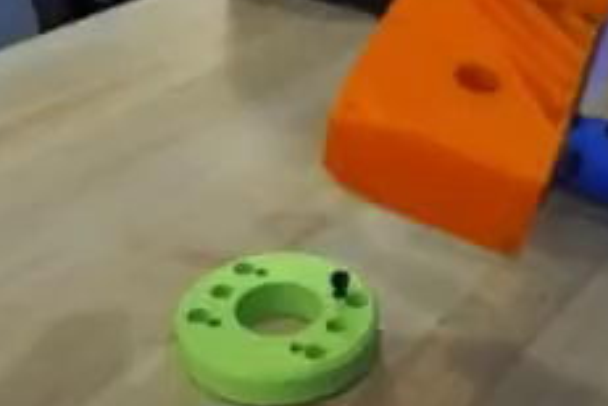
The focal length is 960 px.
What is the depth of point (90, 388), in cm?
40.6
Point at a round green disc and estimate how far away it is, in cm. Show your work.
Position in the image: (275, 325)
Edge pixels: (175, 329), (377, 329)
Size in the image = 377 - 175 = 202 px
Physical size ≈ 8.6 cm
Depth = focal length * physical size / size in the image = 960 * 8.6 / 202 = 40.9 cm
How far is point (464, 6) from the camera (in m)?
0.19
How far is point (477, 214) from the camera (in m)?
0.17
